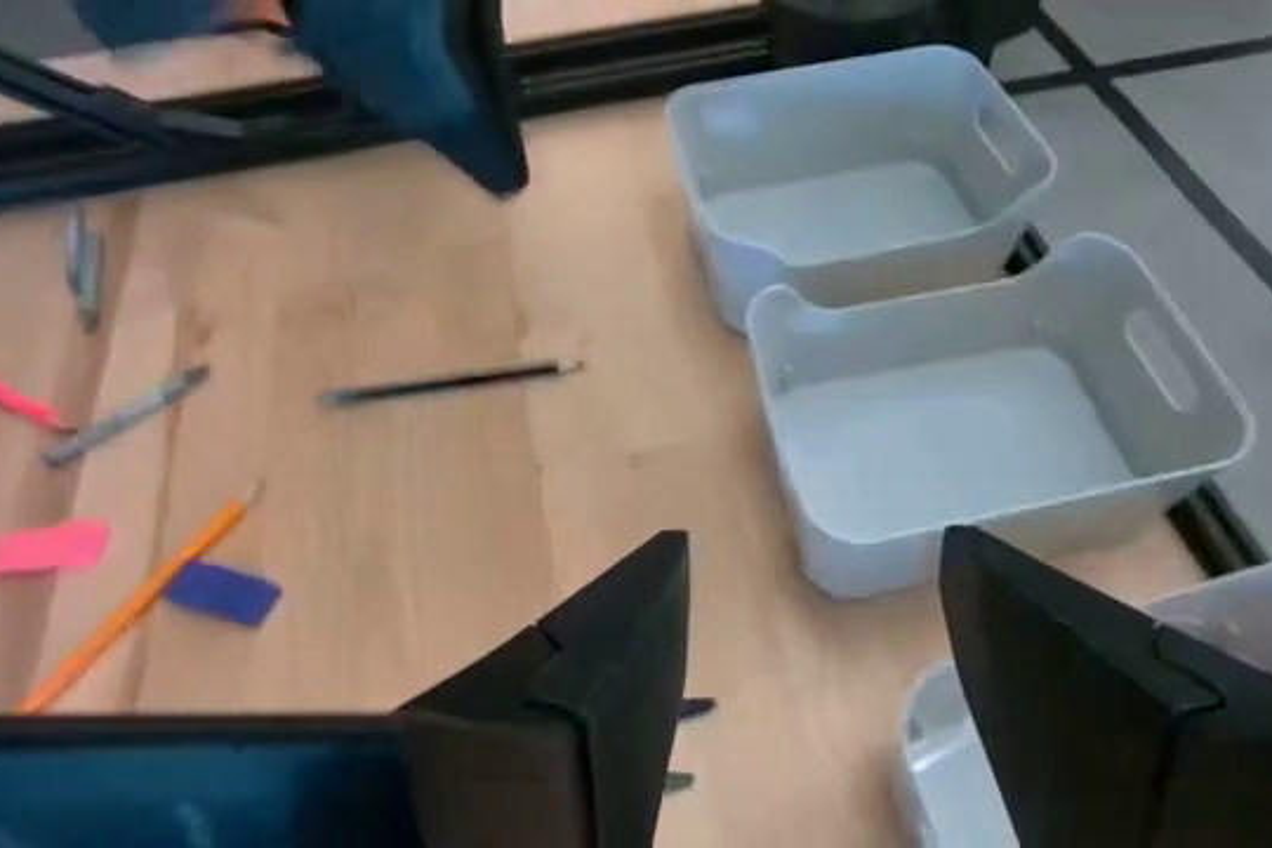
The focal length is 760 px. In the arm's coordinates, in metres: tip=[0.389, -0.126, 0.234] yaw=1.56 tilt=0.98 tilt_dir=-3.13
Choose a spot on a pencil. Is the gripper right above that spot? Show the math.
Pencil: pixel (121, 620)
Where the gripper would land: (783, 825)
Offset right in the image ≈ -0.306 m
Offset up in the image ≈ 0.081 m
Image right, in the arm's axes = (cos(yaw), sin(yaw)) = (cos(1.56), sin(1.56)) = (0.011, 1.000)
Image up, in the arm's axes = (-sin(yaw), cos(yaw)) = (-1.000, 0.011)
Move = offset right × image right + offset up × image up = -0.306 × (0.011, 1.000) + 0.081 × (-1.000, 0.011) = (-0.084, -0.305) m
Goal = tip + move = (0.389, -0.126) + (-0.084, -0.305) = (0.305, -0.431) m
Length of the move = √((-0.084)² + (-0.305)²) = 0.316 m
Lined up (within 0.02 m)? 0.316 ≥ 0.02, so no
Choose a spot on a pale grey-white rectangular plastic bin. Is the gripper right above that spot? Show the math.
Pale grey-white rectangular plastic bin: pixel (1016, 408)
Where the gripper would land: (783, 825)
Offset right in the image ≈ 0.131 m
Offset up in the image ≈ 0.201 m
Image right, in the arm's axes = (cos(yaw), sin(yaw)) = (cos(1.56), sin(1.56)) = (0.011, 1.000)
Image up, in the arm's axes = (-sin(yaw), cos(yaw)) = (-1.000, 0.011)
Move = offset right × image right + offset up × image up = 0.131 × (0.011, 1.000) + 0.201 × (-1.000, 0.011) = (-0.200, 0.133) m
Goal = tip + move = (0.389, -0.126) + (-0.200, 0.133) = (0.189, 0.007) m
Length of the move = √((-0.200)² + 0.133²) = 0.240 m
Lined up (within 0.02 m)? 0.240 ≥ 0.02, so no
